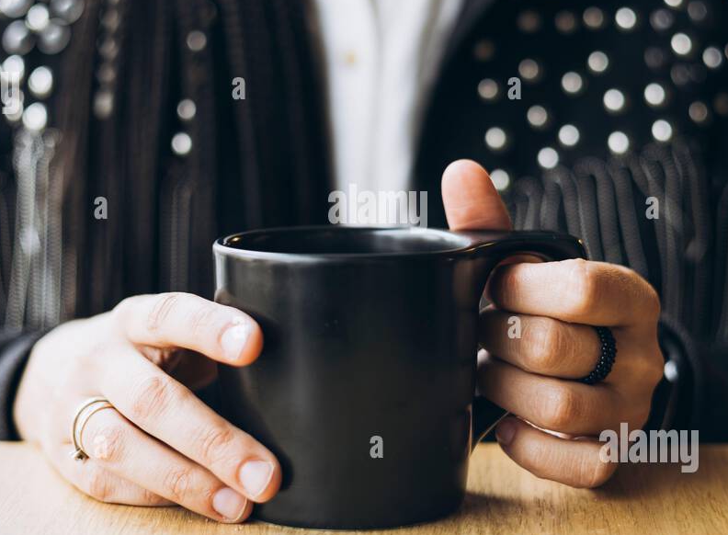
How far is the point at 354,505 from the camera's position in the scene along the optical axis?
0.47 metres

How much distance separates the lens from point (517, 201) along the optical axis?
1.07 metres

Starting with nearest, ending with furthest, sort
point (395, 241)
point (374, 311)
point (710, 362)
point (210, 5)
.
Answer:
point (374, 311)
point (395, 241)
point (710, 362)
point (210, 5)

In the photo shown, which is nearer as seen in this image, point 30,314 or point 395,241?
point 395,241

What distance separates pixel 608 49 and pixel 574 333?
2.01 ft

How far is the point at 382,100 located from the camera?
1046 millimetres

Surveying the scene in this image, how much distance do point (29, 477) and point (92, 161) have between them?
50 centimetres

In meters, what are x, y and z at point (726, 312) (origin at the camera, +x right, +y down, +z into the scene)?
(0.38, 0.05, 1.06)

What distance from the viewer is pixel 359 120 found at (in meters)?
1.06

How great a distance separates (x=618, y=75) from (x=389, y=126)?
246 mm

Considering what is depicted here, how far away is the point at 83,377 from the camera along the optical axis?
0.58m

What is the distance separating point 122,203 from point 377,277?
2.05 ft

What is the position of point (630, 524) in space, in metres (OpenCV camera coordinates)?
(0.13, 0.12, 0.49)

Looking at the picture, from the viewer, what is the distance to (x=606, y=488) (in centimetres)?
55

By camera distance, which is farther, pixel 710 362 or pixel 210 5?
pixel 210 5

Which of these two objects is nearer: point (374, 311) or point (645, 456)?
point (374, 311)

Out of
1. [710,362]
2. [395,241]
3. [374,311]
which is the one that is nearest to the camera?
[374,311]

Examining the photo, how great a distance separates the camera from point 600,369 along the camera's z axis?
22.1 inches

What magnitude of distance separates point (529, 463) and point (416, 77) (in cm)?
58

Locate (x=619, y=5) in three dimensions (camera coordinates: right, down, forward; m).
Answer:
(0.27, -0.27, 1.05)

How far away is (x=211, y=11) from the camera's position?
101 centimetres

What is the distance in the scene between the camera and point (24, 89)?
1080mm

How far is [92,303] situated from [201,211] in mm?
139
